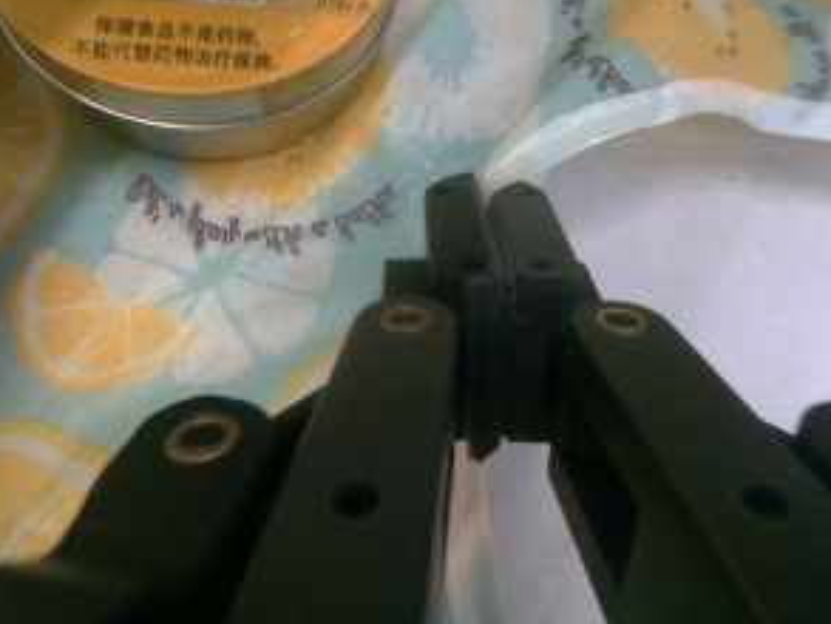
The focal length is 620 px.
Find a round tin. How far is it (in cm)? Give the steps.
Location: (214, 72)
Opposite edges: (21, 52), (375, 52)
Size in pixels = 375 − 21 = 354 px
Physical size ≈ 5.7 cm
Distance = focal length × physical size ÷ size in pixels = 620 × 5.7 ÷ 354 = 10.0 cm
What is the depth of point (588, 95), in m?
0.128
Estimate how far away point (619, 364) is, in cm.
6.6
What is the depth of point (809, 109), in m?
0.128
